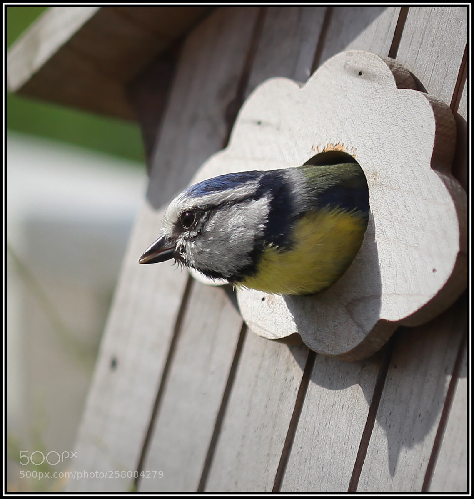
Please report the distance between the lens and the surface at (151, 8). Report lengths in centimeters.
About 25 centimeters.
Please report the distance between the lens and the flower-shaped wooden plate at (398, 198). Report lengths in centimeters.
About 17 centimeters.
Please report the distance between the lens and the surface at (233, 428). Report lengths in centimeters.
About 22 centimeters.
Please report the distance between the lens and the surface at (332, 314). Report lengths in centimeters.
About 19 centimeters.
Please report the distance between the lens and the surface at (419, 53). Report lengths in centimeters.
About 19 centimeters.
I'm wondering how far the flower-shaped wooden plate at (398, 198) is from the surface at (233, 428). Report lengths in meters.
Best guess: 0.08 meters.
